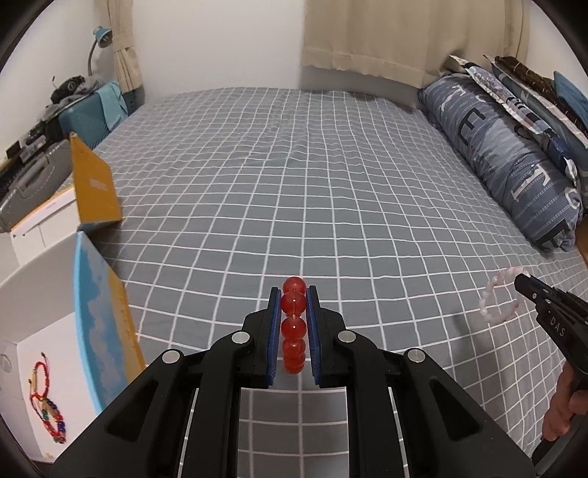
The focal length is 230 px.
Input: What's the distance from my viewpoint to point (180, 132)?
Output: In this image, the depth of point (180, 132) is roughly 64.6 cm.
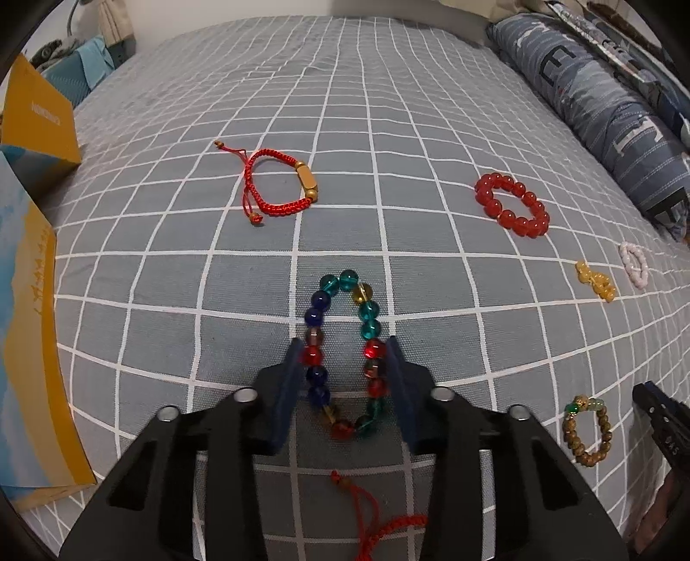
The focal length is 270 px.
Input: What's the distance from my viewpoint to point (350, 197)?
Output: In this image, the depth of point (350, 197) is roughly 17.0 cm.
